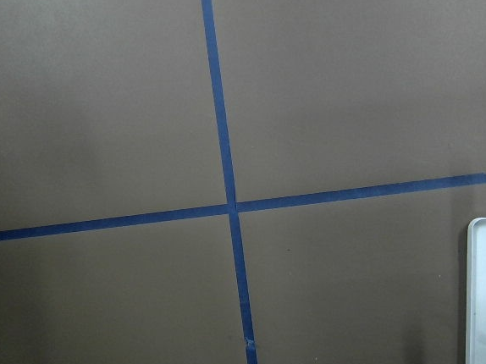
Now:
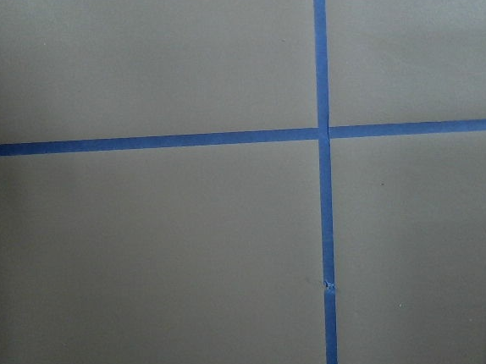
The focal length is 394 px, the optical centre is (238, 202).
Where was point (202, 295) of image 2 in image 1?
[141, 354]
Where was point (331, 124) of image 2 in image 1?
[238, 200]
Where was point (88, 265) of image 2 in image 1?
[47, 330]
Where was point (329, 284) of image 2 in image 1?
[249, 341]
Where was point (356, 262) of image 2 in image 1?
[272, 321]
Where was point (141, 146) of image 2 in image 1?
[82, 229]
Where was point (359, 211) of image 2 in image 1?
[270, 274]
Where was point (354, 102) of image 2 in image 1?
[256, 180]
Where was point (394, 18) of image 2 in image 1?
[285, 104]
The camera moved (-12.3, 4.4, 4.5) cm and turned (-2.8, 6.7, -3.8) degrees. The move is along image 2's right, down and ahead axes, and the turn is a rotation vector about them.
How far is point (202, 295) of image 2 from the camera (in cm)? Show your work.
In image 1: (141, 354)
Lens distortion: small
Without the rotation = (141, 354) rotated by (2.8, -6.7, 3.8) degrees = (83, 329)
Parallax in x = 83 - 202 = -119 px
Pixels from centre = 83 - 238 = -155 px
Depth = (focal length * move right - pixels from centre * move ahead) / parallax = (394 * (-12.3) - (-155) * 4.5) / (-119) = (-4846.2 - (-697.5)) / (-119) = -4148.7 / (-119) = 34.9 cm
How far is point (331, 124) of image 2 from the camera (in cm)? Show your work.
In image 1: (238, 200)
Lens distortion: small
Without the rotation = (238, 200) rotated by (2.8, -6.7, 3.8) degrees = (192, 179)
Parallax in x = 192 - 331 = -139 px
Pixels from centre = 192 - 238 = -46 px
Depth = (focal length * move right - pixels from centre * move ahead) / parallax = (394 * (-12.3) - (-46) * 4.5) / (-139) = (-4846.2 - (-207)) / (-139) = -4639.2 / (-139) = 33.4 cm
